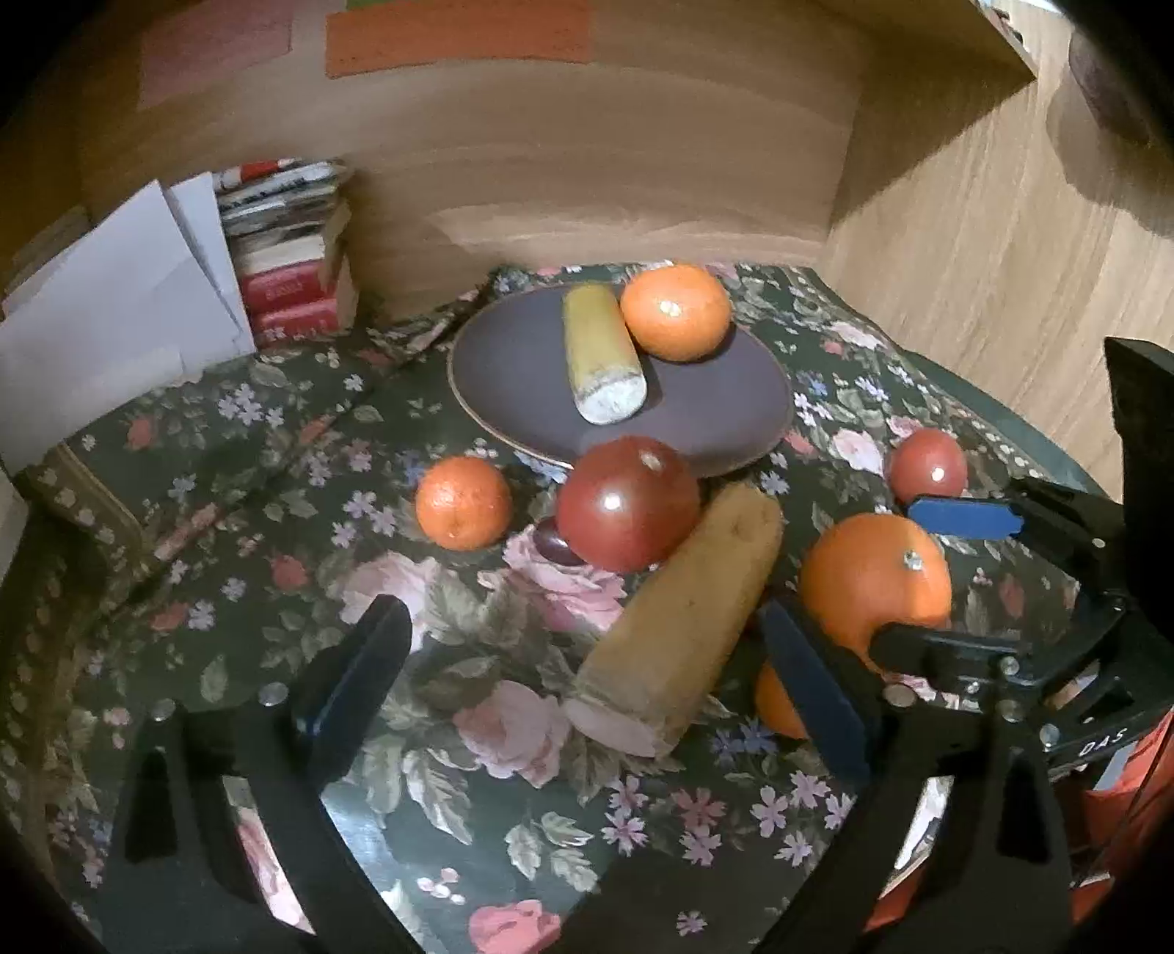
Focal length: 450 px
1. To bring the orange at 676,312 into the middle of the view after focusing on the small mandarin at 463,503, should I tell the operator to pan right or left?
Right.
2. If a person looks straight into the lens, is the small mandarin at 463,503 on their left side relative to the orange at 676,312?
No.
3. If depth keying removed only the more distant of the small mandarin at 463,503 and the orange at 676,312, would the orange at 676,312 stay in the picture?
No.
